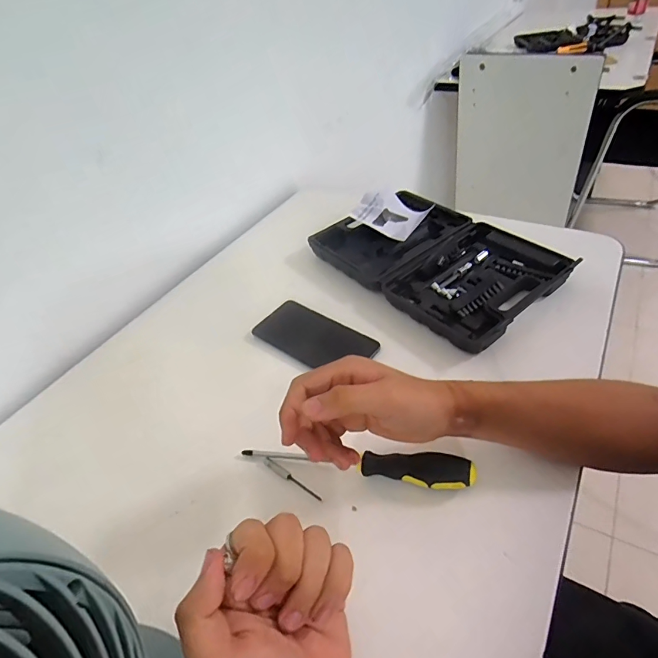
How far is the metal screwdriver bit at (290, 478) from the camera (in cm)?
41.1
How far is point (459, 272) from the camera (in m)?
0.606
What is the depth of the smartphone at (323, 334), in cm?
54.4
